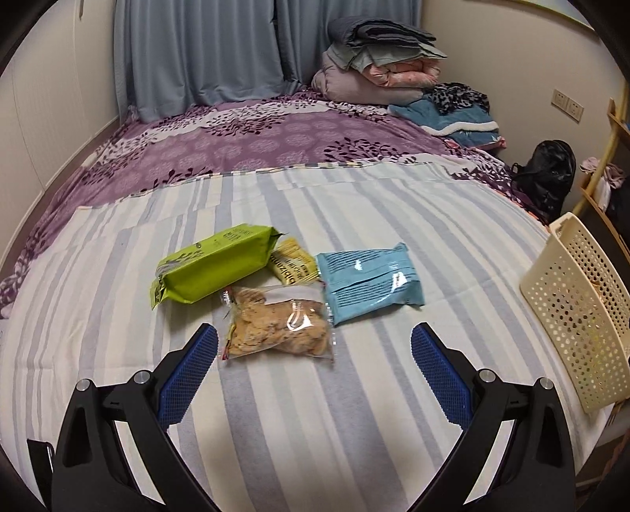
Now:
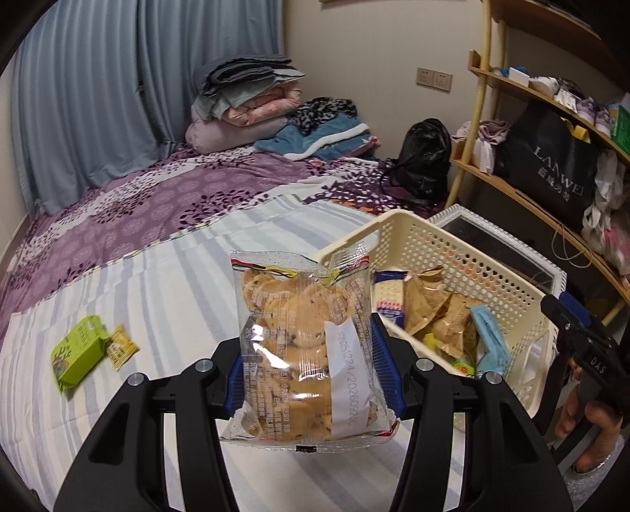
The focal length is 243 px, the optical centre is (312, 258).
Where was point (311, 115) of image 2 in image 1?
[450, 97]
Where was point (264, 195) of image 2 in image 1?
[411, 157]
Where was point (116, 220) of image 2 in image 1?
[239, 136]
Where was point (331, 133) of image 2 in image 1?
[467, 120]
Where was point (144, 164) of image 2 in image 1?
[265, 94]
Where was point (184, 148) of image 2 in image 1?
[309, 91]
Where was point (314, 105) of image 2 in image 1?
[453, 88]
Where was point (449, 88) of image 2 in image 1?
[579, 119]
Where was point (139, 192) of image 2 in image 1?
[264, 117]
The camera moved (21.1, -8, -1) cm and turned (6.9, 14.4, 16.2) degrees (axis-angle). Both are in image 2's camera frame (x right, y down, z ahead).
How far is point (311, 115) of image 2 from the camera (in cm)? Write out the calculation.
Same point in image 1: (450, 97)
Lens distortion: too large to triangulate
Depth ≈ 106.8 cm
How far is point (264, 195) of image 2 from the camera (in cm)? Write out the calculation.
Same point in image 1: (411, 157)
Lens distortion: too large to triangulate
Depth ≈ 80.0 cm
